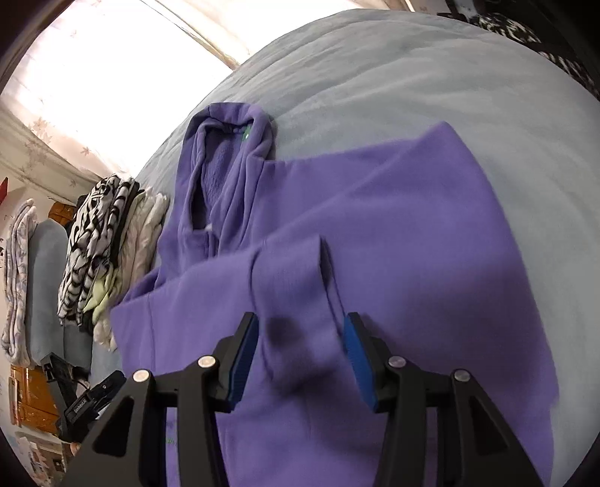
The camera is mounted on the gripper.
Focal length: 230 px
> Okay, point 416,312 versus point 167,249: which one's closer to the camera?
Out of point 416,312 and point 167,249, closest to the camera is point 416,312.
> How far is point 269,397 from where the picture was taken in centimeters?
The range from the camera to point 269,397 is 12.1 centimetres.
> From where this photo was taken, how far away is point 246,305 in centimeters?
Seen from the camera, point 246,305 lies at a depth of 14.7 centimetres.
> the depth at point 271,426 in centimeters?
By my estimate, point 271,426 is 11.4 centimetres from the camera.
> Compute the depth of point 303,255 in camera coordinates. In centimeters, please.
Point 303,255 lies at roughly 14.3 centimetres from the camera.
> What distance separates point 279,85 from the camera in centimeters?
Looking through the camera, point 279,85 is about 32.8 centimetres away.
